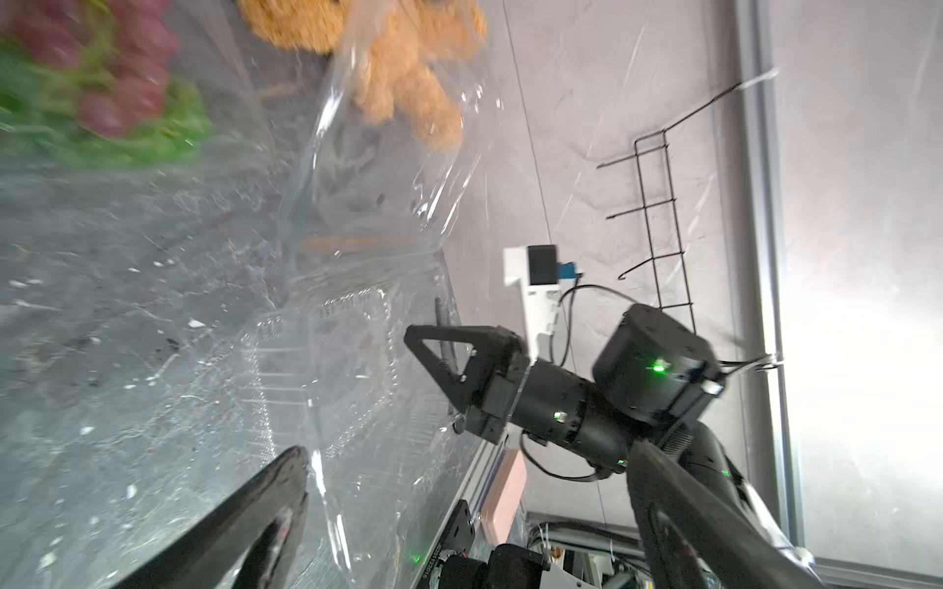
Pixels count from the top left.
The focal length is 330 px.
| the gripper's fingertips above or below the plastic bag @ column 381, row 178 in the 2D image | below |
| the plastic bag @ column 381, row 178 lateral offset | 4.8 inches to the left |
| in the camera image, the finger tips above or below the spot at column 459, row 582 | above |
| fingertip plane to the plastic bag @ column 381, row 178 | 16.0 inches |
